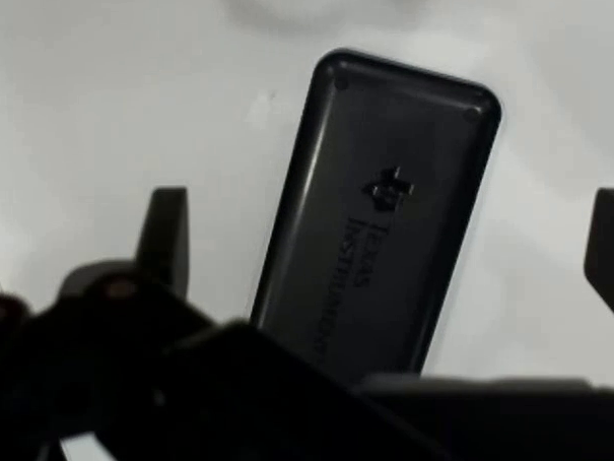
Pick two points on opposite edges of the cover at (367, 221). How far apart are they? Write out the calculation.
Physical size ≈ 8.5 cm
Endpoints: (281, 198), (461, 246)
Size in pixels = sqrt((461 - 281)^2 + (246 - 198)^2) = 186 px
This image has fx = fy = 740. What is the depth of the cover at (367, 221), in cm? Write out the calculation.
Depth = focal length * physical size / size in pixels = 740 * 8.5 / 186 = 33.8 cm
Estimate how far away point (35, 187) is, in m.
0.377
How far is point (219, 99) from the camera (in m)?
0.352
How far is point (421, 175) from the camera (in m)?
0.334
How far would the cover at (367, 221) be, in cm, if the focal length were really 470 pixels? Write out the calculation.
Depth = focal length * physical size / size in pixels = 470 * 8.5 / 186 = 21.5 cm
